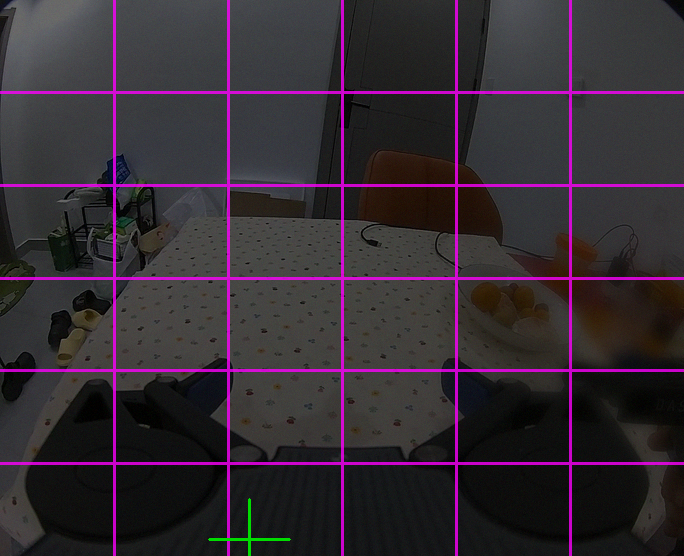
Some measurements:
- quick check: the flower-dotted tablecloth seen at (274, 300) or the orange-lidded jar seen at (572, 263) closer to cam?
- The flower-dotted tablecloth
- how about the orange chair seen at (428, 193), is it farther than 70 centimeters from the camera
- Yes
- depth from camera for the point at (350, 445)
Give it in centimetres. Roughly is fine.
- 23 centimeters
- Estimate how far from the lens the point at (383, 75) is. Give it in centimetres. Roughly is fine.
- 148 centimeters
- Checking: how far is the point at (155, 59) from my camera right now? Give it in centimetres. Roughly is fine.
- 124 centimeters
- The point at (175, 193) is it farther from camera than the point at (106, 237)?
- Yes
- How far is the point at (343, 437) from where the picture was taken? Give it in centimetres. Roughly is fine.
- 23 centimeters
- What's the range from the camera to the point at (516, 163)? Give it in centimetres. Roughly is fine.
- 130 centimeters
